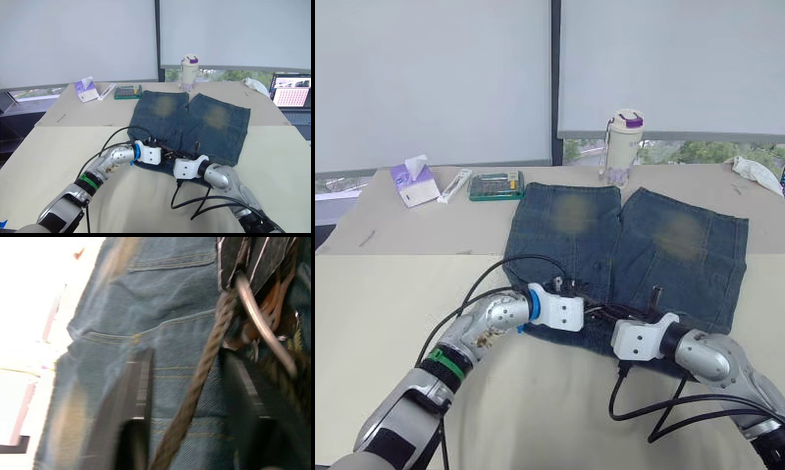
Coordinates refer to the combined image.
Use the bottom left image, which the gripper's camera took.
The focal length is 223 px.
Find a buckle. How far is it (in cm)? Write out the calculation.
Location: (260, 326)
Endpoints: (236, 278), (293, 376)
Span in the image = √((293 − 236)² + (376 − 278)²) = 113 px
Actual span ≈ 4.0 cm
Depth = focal length × actual span / span in the image = 223 × 4.0 / 113 = 7.9 cm
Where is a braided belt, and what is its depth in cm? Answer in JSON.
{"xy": [191, 391], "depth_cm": 7.9}
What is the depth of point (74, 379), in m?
0.307
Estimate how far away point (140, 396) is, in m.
0.068
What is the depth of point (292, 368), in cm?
7.8
